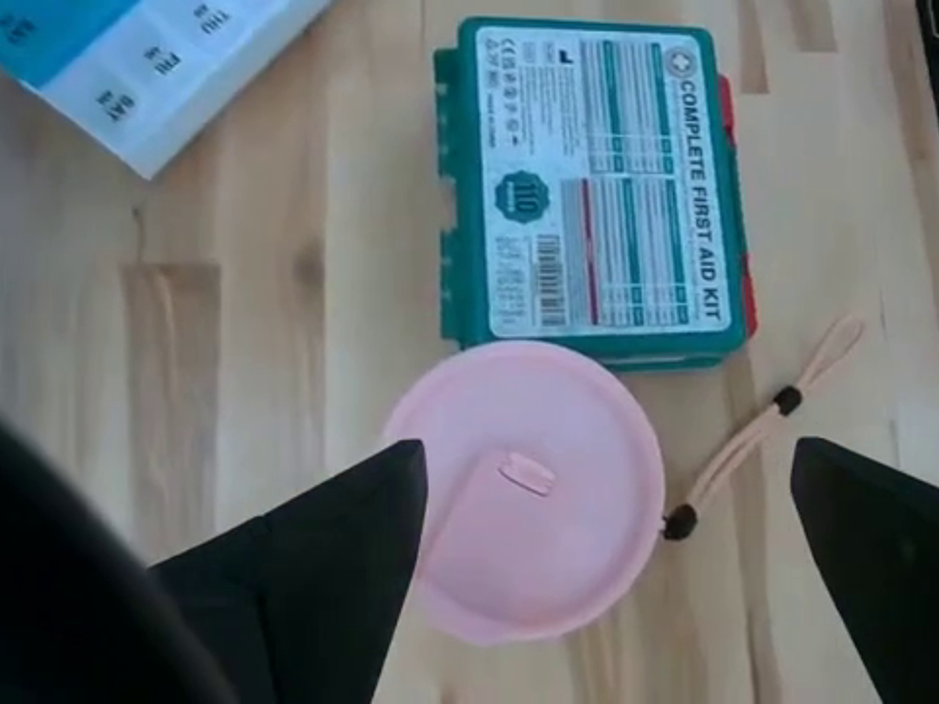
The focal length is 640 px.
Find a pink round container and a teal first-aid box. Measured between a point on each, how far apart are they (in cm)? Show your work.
Pink round container: pixel (542, 525), depth ≈ 19.3 cm
Teal first-aid box: pixel (595, 261), depth ≈ 24.9 cm
Difference in the image plane ≈ 9.1 cm
Depth difference = 24.9 − 19.3 = 5.6 cm
Straight-line distance = √(difference in the image plane² + depth difference²) = √(9.1² + 5.6²) = 10.7 cm
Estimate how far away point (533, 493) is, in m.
0.194
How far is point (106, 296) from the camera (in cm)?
26.6
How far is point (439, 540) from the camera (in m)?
0.185
